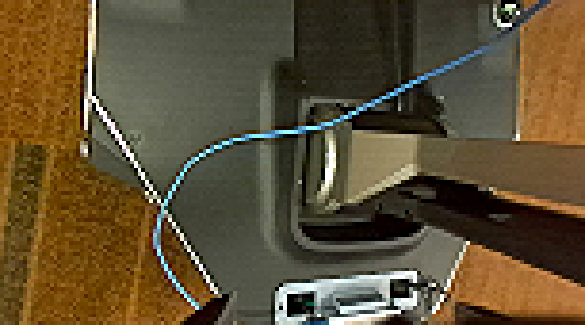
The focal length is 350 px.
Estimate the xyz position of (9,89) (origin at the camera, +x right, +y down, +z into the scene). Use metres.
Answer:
(-0.475, -0.122, 0.567)

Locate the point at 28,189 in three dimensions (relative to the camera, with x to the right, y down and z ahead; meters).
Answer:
(-0.461, 0.047, 0.593)

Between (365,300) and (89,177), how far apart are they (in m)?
0.52

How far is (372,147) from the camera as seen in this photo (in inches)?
12.74

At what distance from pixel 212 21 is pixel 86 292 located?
563mm

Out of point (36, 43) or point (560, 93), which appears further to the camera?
point (560, 93)

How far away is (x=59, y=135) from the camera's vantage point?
60.0cm

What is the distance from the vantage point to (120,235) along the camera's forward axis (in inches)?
25.75

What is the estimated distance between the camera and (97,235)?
640mm

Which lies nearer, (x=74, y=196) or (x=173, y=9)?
(x=173, y=9)

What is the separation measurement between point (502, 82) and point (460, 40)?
11.0 centimetres

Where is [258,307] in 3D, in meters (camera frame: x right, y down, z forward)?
(-0.043, 0.182, 0.433)

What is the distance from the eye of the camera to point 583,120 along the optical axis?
1.15 meters

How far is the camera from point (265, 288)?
0.43 m

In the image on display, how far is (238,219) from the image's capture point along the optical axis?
0.42 m

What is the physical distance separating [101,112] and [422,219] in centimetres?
34.1

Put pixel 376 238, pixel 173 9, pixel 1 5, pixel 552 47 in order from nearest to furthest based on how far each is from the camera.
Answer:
pixel 173 9 → pixel 376 238 → pixel 1 5 → pixel 552 47

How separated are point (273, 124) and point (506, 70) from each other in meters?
0.43

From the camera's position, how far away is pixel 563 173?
0.18 metres

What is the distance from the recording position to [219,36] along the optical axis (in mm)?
405

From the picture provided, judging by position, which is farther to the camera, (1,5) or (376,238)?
(1,5)

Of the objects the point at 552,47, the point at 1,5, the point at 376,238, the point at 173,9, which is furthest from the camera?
the point at 552,47

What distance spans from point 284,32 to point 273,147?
14.2 cm
